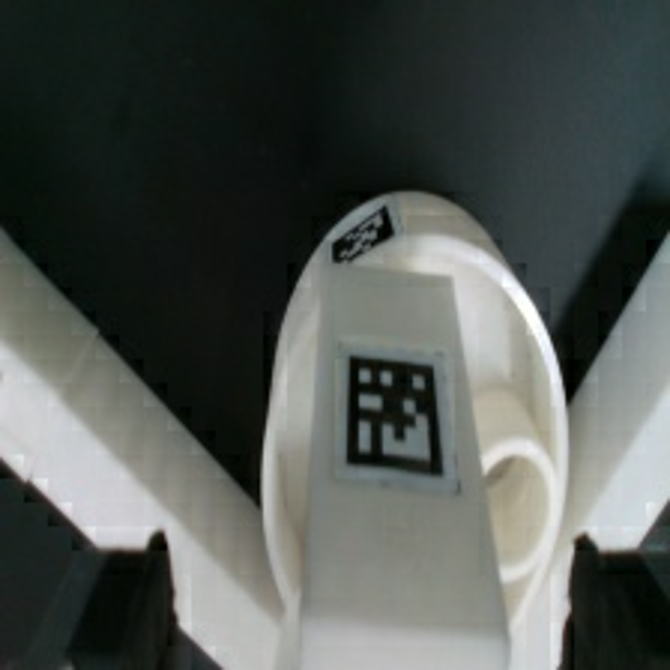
> How far into the scene is the spot at pixel (136, 103), counting from the camera?
Options: 15.6 centimeters | 1.9 centimeters | 7.7 centimeters | 3.8 centimeters
15.6 centimeters
> If I'm looking through this camera, how far away is the spot at pixel (216, 635)?
Options: 51.0 centimeters | 16.6 centimeters | 89.5 centimeters | 29.1 centimeters
16.6 centimeters
> Report the depth value at the spot at pixel (420, 291).
Options: 3.0 centimeters | 12.2 centimeters | 6.0 centimeters
12.2 centimeters
